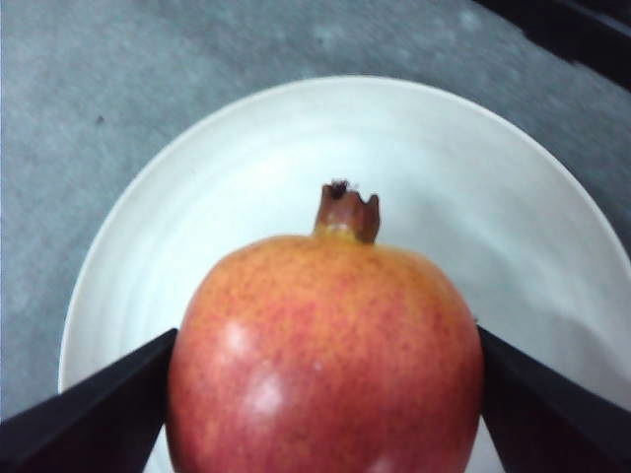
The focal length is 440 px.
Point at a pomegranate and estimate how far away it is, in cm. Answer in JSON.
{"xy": [327, 352], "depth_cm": 8.2}
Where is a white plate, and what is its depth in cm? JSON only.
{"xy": [476, 197], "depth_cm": 17.3}
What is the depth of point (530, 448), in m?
0.09
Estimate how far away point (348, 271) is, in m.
0.09
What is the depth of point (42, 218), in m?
0.23
